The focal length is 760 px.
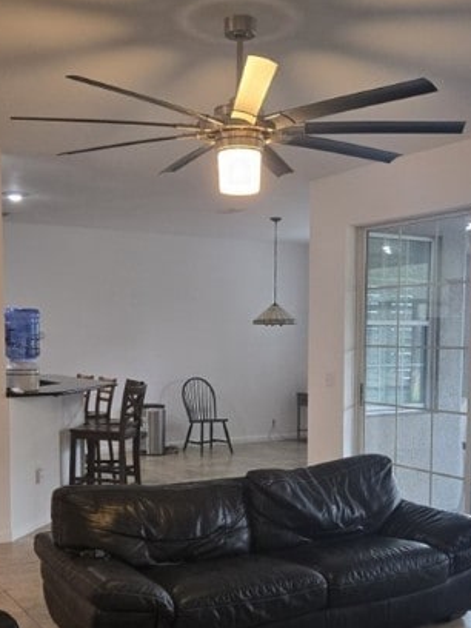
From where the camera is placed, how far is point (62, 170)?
19.2 feet

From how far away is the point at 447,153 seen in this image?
5106mm

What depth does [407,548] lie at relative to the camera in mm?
3656

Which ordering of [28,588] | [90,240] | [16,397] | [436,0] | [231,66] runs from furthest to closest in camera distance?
1. [90,240]
2. [16,397]
3. [28,588]
4. [231,66]
5. [436,0]

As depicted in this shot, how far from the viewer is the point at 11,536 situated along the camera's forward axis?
5.27 meters

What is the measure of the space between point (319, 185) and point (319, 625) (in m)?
3.77

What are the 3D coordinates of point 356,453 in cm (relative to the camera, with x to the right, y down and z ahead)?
(95, 109, 586)

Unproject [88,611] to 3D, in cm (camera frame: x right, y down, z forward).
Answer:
(-59, 119, 295)

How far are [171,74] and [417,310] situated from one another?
2.64 metres

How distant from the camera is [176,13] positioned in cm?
301

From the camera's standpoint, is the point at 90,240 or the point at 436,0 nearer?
the point at 436,0

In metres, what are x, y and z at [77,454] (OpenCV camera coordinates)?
(-1.38, 1.24, 6.60)

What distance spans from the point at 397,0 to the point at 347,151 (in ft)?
1.90

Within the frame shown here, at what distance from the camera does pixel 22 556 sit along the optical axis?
193 inches

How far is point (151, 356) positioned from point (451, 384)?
4969 mm

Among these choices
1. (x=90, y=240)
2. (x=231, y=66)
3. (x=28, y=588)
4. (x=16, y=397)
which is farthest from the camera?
(x=90, y=240)

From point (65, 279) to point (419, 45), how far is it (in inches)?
246

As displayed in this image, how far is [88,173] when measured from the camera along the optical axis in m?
5.90

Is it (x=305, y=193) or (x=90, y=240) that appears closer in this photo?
(x=305, y=193)

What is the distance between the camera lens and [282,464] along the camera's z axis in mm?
8509

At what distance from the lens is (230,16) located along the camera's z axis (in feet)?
9.96

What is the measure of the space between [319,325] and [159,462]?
3.23 metres

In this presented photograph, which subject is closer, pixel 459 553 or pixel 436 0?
pixel 436 0
